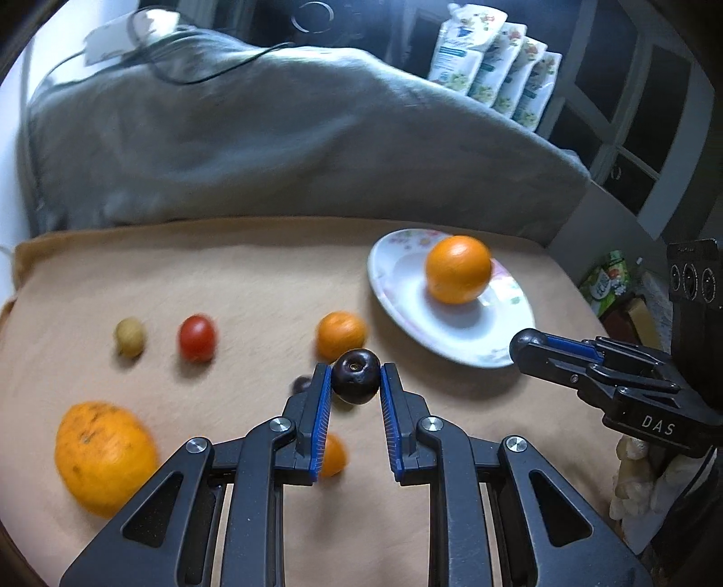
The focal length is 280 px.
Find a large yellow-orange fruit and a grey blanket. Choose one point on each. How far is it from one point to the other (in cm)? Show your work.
Large yellow-orange fruit: at (457, 267), depth ≈ 22.9 cm
Grey blanket: at (305, 131), depth ≈ 21.3 cm
Offset in the image plane ≈ 18.2 cm
Depth offset = 22.9 − 21.3 = 1.6 cm
Total distance = √(offset in the image plane² + depth offset²) = √(18.2² + 1.6²) = 18.3 cm
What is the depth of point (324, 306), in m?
0.23
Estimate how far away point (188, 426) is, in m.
0.14
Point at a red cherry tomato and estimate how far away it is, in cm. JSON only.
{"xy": [197, 335], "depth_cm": 16.3}
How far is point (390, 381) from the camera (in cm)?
10.5
